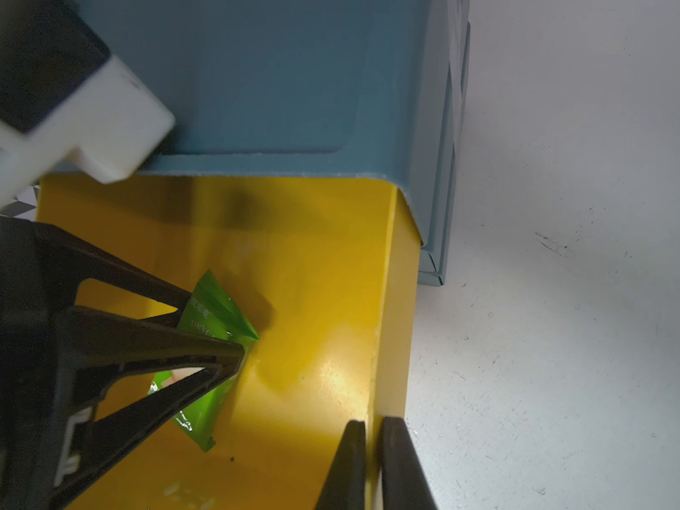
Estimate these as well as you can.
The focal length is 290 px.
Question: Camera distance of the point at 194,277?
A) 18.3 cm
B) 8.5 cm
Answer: A

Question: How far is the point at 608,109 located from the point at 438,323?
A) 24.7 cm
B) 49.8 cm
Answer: A

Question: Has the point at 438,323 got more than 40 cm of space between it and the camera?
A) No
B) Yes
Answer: A

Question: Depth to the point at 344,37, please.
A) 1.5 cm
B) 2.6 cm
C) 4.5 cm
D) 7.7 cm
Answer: D

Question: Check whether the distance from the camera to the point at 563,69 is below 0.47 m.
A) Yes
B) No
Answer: A

